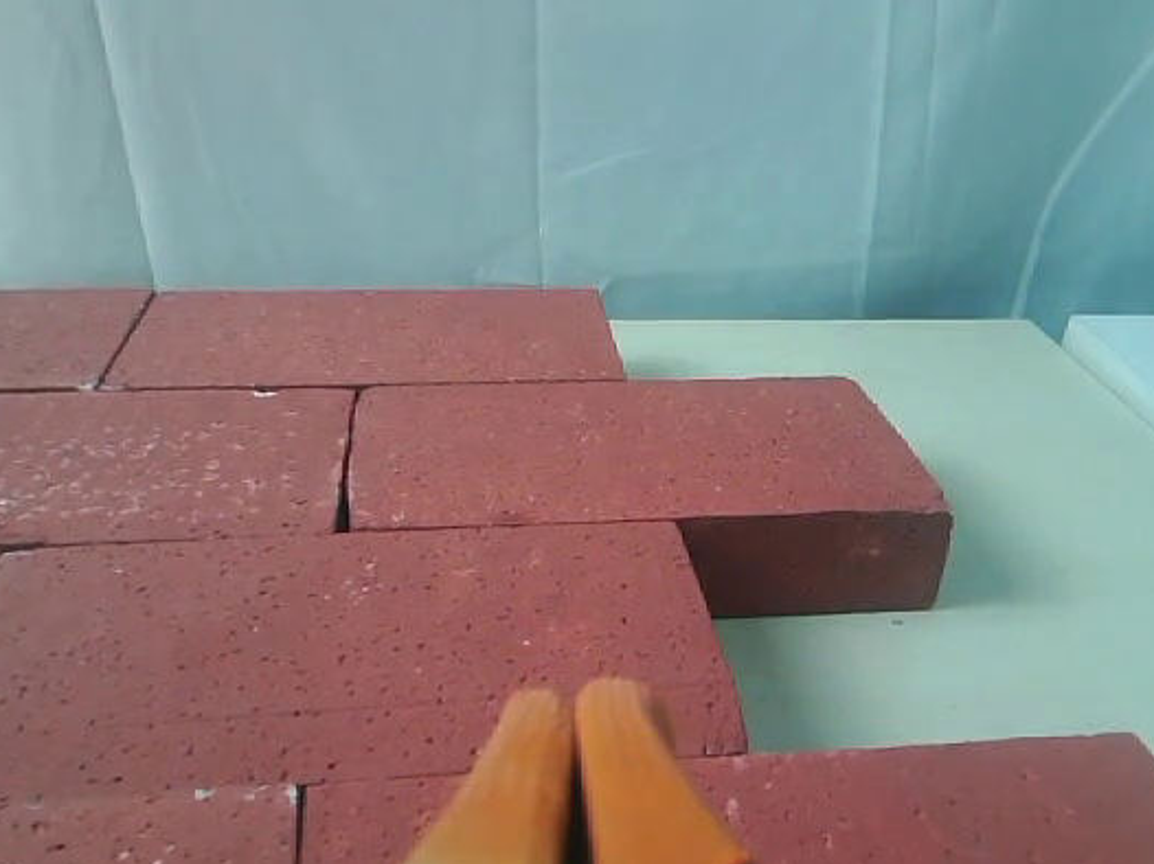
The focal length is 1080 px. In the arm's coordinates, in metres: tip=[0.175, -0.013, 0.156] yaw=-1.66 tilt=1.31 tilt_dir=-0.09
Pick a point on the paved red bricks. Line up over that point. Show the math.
Paved red bricks: pixel (323, 637)
Spot straight below the gripper: below the picture
Offset right in the picture ≈ -0.078 m
Offset up in the picture ≈ 0.171 m
Picture right, in the arm's axes = (cos(yaw), sin(yaw)) = (cos(-1.66), sin(-1.66)) = (-0.089, -0.996)
Picture up, in the arm's axes = (-sin(yaw), cos(yaw)) = (0.996, -0.089)
Move = offset right × picture right + offset up × picture up = -0.078 × (-0.089, -0.996) + 0.171 × (0.996, -0.089) = (0.177, 0.062) m
Target = tip + move = (0.175, -0.013) + (0.177, 0.062) = (0.352, 0.049) m
Length of the move = √(0.177² + 0.062²) = 0.188 m
Lined up already (within 0.02 m)? 0.188 ≥ 0.02, so no
